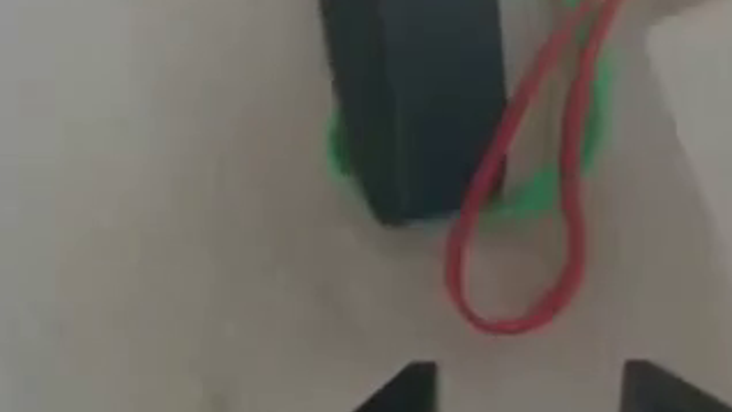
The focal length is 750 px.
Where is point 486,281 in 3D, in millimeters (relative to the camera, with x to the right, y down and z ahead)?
(22, 14, 133)

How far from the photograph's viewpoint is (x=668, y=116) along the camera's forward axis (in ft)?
0.415

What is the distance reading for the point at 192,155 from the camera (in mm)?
134

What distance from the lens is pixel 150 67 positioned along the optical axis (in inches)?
5.22

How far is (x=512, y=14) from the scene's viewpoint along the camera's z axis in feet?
0.415

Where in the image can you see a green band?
(595,118)

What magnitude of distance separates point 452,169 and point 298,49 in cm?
3.5

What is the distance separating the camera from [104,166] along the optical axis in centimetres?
13.6

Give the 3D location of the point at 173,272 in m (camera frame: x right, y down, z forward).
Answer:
(-0.033, 0.012, 0.137)

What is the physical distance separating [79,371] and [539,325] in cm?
8.4

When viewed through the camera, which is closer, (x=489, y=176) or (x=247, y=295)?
(x=489, y=176)

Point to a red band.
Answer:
(528,206)

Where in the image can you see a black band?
(403,19)

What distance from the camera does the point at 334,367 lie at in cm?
13.7

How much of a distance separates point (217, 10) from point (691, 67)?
8.0 centimetres

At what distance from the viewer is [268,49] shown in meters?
0.131

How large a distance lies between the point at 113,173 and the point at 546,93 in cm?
7.5

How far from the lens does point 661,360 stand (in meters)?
0.132
